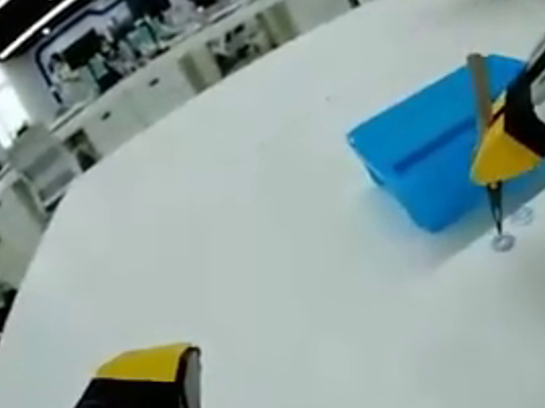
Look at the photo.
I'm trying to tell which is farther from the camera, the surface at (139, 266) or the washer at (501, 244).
surface at (139, 266)
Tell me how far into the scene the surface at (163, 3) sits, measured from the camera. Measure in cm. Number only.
484.1
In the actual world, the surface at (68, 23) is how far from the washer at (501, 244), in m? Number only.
5.842
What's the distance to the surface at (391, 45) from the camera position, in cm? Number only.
67.9
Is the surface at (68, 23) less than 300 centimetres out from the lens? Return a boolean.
False
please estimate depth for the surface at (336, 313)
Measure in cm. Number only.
29.4
